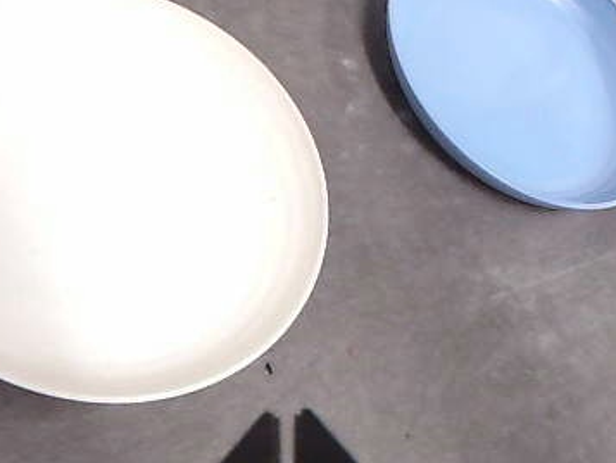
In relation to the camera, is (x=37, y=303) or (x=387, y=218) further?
(x=387, y=218)

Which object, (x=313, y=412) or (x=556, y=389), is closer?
(x=313, y=412)

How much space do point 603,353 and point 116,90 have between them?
0.973ft

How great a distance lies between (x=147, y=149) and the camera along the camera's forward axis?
0.38 m

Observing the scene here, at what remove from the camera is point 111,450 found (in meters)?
0.32

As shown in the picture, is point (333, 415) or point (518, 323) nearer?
point (333, 415)

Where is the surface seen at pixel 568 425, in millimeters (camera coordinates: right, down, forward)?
(135, 101, 410)

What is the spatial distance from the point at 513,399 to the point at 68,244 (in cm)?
23.4

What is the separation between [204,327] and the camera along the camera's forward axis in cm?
34.6

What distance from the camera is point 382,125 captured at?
0.45 metres

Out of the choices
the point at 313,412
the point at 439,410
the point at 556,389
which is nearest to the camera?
the point at 313,412

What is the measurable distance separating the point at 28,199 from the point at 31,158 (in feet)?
0.07

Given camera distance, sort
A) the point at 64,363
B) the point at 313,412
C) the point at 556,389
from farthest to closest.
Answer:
the point at 556,389 > the point at 313,412 > the point at 64,363

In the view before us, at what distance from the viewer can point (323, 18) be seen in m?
0.46

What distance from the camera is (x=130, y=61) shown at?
1.272ft

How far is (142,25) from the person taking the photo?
38.8 centimetres

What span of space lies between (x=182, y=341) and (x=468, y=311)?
0.522 feet

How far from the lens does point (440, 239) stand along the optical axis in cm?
42.8

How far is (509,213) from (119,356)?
243mm

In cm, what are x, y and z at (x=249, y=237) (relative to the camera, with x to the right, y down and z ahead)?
(-2.8, 0.3, 37.2)

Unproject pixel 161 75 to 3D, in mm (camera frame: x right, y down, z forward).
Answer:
(-73, -78, 392)

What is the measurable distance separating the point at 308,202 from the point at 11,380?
160 millimetres

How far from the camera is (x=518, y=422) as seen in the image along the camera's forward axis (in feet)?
1.31
